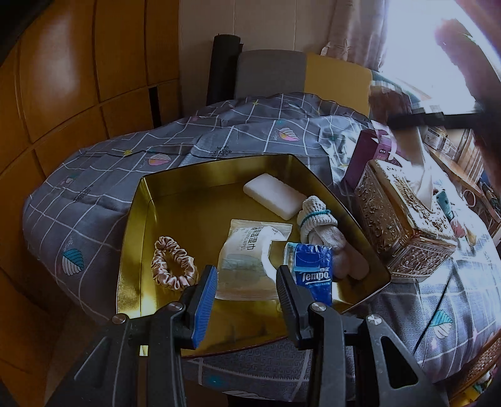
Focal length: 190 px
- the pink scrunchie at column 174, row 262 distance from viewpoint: 22.8cm.
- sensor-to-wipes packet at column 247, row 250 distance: 19.5cm.
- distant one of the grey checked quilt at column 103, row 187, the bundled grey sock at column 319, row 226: The grey checked quilt.
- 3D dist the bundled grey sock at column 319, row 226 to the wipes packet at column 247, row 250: 10.3cm.
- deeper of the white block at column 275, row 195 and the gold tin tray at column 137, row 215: The white block.
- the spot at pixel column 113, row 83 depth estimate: 59.4cm.
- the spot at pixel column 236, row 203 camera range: 32.0cm.
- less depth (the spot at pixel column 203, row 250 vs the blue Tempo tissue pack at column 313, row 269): The blue Tempo tissue pack at column 313, row 269.
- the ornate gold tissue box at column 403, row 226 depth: 16.2cm.
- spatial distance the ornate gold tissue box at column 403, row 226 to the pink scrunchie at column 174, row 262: 28.1cm.
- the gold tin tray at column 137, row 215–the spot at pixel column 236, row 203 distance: 16.1cm.
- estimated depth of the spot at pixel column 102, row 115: 62.2cm.
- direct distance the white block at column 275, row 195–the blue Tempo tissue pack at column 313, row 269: 15.5cm.
